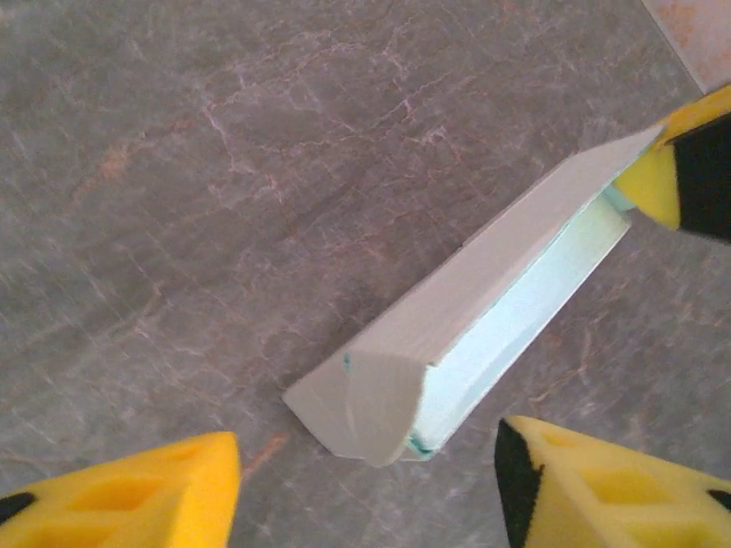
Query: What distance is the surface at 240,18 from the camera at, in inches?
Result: About 11.8 in.
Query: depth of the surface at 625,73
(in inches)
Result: The surface at 625,73 sits about 17.2 in away.
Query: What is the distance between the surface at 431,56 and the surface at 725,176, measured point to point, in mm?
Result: Roughly 251 mm.
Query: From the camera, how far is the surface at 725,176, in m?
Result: It's roughly 0.151 m from the lens.
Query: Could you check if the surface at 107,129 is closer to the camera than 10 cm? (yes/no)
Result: No.
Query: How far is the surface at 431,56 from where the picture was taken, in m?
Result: It's about 0.349 m away.
